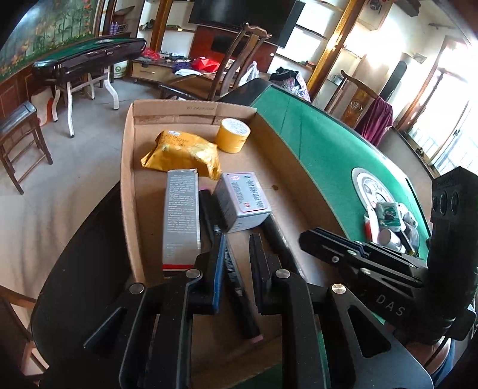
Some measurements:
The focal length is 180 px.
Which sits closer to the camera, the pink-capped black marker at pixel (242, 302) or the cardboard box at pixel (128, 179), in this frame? the pink-capped black marker
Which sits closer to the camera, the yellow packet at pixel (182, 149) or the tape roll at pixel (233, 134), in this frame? the yellow packet
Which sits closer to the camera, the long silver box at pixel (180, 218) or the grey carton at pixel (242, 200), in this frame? the long silver box
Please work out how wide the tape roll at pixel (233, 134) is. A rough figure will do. 4 cm
